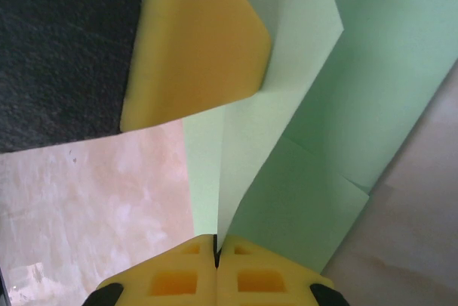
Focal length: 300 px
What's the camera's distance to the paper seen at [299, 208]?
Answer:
The paper seen at [299, 208] lies at roughly 9.3 cm from the camera.
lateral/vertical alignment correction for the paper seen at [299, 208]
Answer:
To aim the arm at the paper seen at [299, 208], jog it 2.6 cm to the right and 1.2 cm up.
